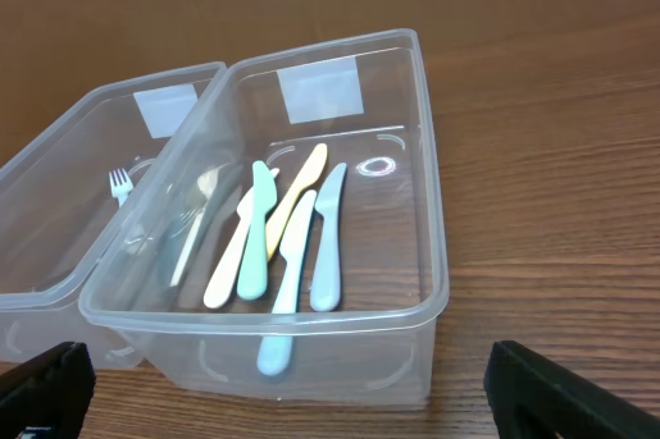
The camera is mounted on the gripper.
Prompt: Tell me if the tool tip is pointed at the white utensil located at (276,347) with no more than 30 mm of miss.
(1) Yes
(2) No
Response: (2) No

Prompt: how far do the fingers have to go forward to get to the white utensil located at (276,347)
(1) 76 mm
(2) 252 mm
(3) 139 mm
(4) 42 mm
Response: (1) 76 mm

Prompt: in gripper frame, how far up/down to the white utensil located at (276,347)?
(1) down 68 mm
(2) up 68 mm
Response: (1) down 68 mm

